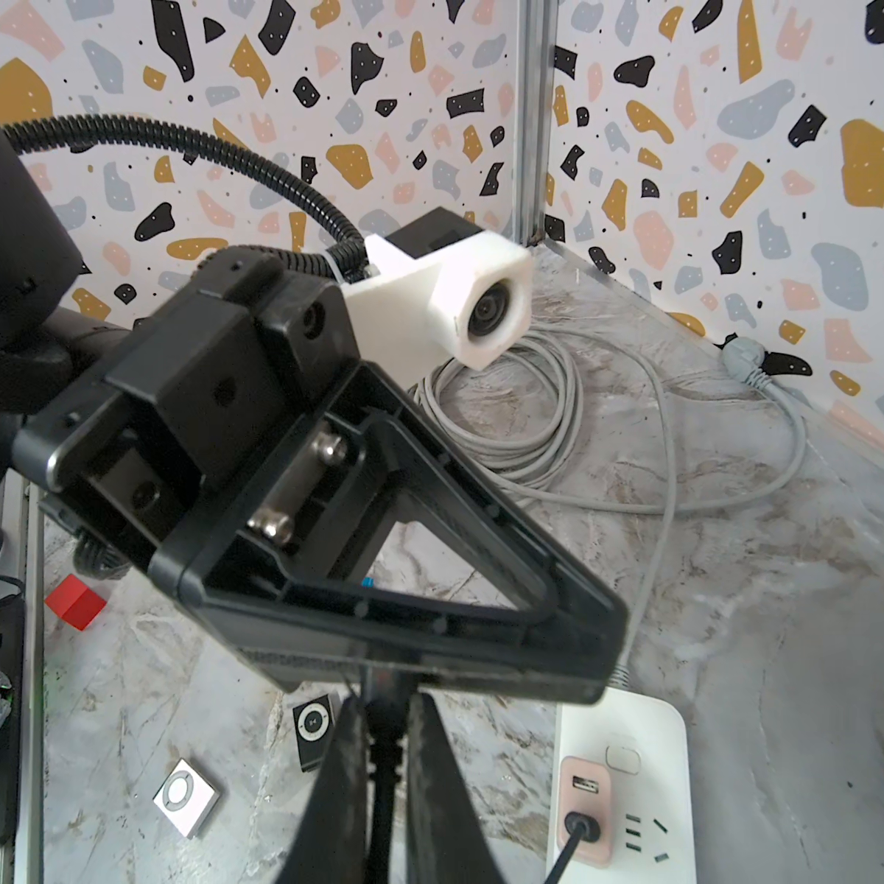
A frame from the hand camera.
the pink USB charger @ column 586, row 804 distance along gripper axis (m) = 0.086
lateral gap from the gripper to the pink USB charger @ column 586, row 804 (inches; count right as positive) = +3.9
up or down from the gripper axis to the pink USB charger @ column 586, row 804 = down
